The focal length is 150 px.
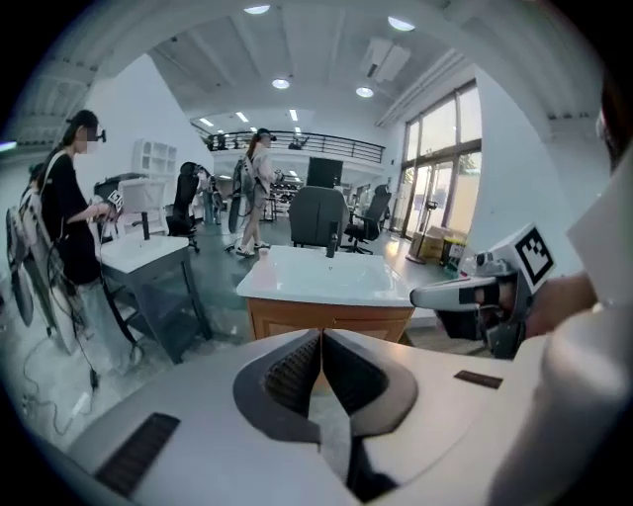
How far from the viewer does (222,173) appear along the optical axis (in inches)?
204.74

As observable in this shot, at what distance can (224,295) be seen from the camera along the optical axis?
109.1cm

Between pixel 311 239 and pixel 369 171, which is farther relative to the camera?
pixel 369 171

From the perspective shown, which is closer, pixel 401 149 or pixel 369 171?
pixel 401 149

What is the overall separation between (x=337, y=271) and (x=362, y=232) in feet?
4.902

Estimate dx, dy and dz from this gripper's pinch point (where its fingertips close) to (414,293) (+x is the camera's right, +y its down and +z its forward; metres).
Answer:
(0.114, -0.007, 0.058)

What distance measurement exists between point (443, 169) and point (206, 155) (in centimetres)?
673.3

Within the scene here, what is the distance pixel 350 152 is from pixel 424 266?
5380 millimetres

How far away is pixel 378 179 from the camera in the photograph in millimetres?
5702

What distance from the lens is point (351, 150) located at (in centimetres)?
528.3

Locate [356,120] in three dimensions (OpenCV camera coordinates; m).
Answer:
(1.555, -5.560, 4.724)

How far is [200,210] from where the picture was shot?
3.540 metres

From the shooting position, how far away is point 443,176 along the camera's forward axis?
2.842 meters

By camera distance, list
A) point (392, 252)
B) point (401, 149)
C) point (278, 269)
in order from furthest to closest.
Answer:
point (401, 149)
point (392, 252)
point (278, 269)

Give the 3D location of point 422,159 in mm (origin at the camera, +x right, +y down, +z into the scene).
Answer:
(3104, -2888, 3444)

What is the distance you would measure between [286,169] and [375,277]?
614.8 centimetres

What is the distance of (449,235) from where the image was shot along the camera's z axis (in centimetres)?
248.5

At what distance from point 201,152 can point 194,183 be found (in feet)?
10.749

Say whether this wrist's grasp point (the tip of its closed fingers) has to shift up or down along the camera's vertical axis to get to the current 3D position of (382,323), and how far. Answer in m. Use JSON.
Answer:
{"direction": "down", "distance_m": 0.192}

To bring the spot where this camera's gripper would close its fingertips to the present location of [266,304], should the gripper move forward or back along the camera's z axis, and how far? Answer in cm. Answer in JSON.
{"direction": "forward", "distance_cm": 33.5}

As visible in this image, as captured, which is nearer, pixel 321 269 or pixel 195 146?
pixel 321 269

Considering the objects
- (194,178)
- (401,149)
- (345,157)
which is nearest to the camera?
(194,178)

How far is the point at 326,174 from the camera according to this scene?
5.071ft

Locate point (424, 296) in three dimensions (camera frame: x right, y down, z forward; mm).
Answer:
(130, 50, 157)

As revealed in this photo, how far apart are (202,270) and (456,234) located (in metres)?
4.290

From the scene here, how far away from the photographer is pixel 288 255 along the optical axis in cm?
70.3

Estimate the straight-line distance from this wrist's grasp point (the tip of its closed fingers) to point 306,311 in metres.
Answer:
0.373
